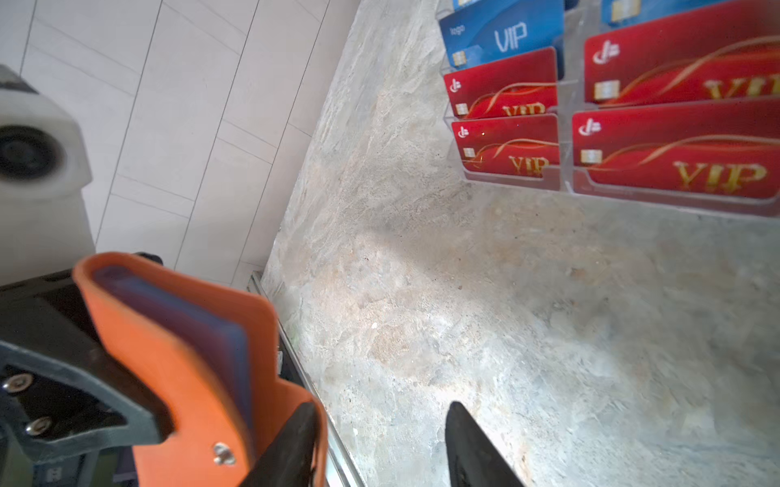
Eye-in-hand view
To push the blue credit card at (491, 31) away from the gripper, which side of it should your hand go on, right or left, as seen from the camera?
left

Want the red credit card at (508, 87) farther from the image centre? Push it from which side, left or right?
left

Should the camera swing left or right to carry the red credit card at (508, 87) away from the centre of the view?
left

